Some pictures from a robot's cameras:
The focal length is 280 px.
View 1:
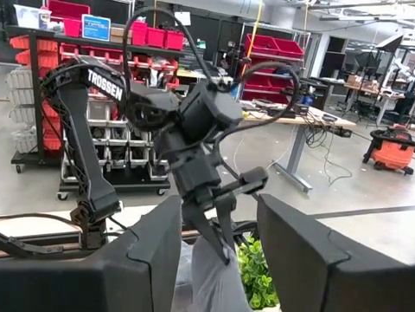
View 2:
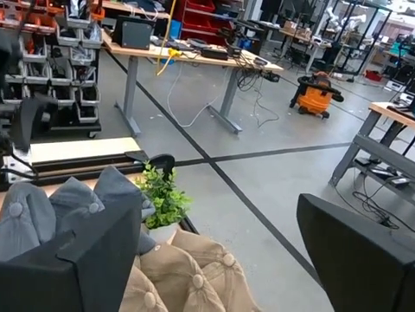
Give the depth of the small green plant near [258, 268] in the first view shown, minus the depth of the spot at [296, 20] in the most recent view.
-5.48 m
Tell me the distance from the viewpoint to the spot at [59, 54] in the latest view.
2.03 m
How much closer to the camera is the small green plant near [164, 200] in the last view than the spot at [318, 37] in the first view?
5.19 m
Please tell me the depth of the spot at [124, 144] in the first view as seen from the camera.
2.25 m
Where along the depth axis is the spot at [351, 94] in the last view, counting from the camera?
6.02 m
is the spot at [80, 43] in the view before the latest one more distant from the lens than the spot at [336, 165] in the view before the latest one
no
